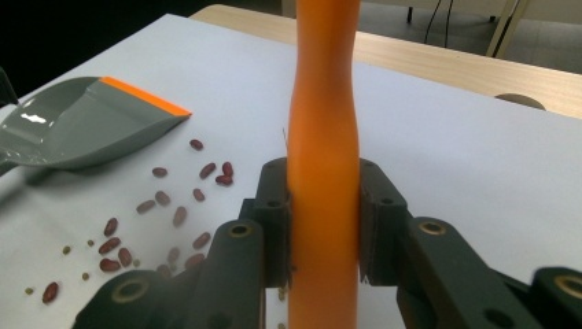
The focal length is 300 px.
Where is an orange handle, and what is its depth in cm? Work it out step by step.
Location: (321, 152)
Endpoints: (288, 164), (358, 164)
Apparent size = 358 - 288 = 70 px
Physical size ≈ 2.0 cm
Depth = focal length * physical size / apparent size = 300 * 2.0 / 70 = 8.6 cm
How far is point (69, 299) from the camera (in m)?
0.21
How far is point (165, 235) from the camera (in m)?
0.23
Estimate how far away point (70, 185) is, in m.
0.28
